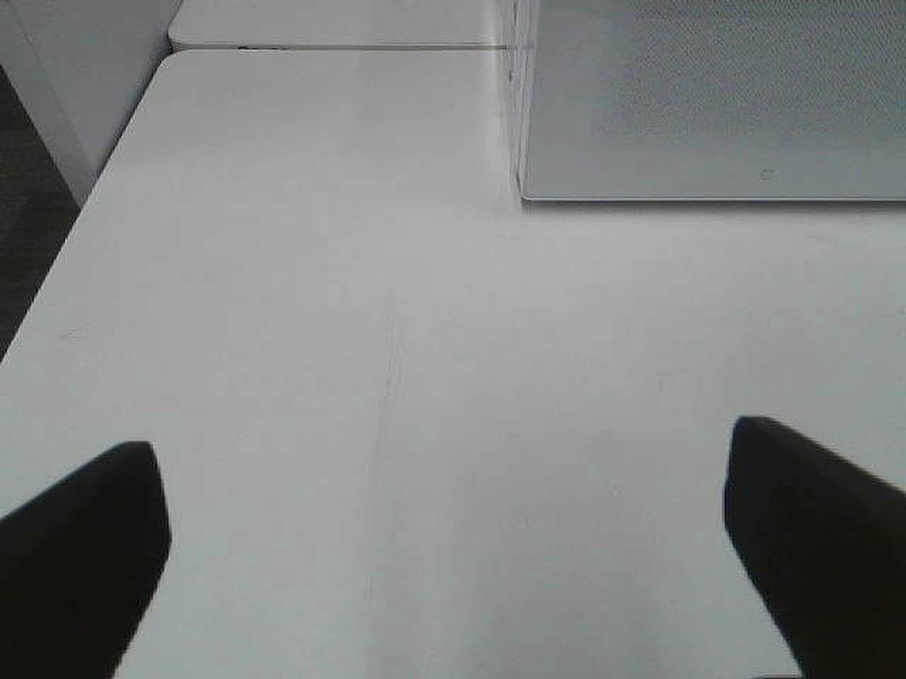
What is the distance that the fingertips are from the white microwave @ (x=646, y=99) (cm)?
41.7 cm

